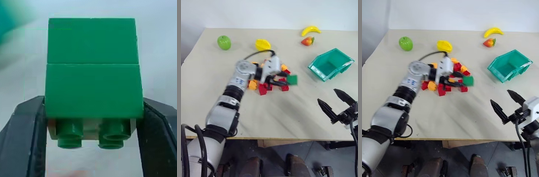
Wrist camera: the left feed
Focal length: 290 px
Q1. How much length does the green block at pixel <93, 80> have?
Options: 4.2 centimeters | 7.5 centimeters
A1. 4.2 centimeters

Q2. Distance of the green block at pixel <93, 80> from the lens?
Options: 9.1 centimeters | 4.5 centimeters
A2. 9.1 centimeters

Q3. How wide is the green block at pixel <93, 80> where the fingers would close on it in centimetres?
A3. 3.0 centimeters

